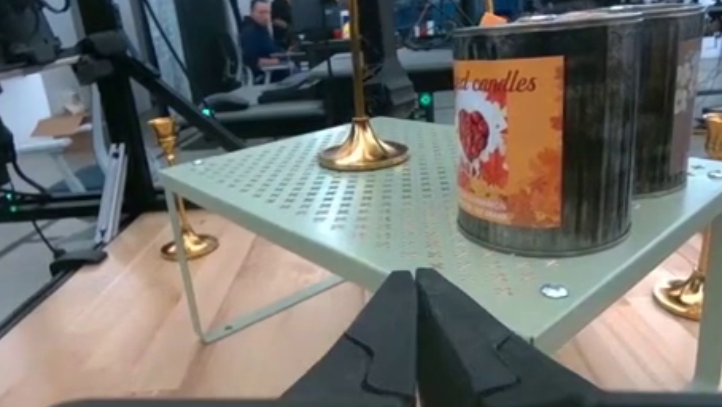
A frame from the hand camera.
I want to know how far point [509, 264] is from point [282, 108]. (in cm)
105.0 centimetres
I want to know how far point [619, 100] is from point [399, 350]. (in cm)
15.8 centimetres
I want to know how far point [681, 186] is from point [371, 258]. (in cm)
16.9 centimetres
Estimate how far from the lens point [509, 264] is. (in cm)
20.0 centimetres
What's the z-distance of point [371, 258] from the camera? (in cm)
21.7 centimetres
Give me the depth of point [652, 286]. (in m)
0.462 metres
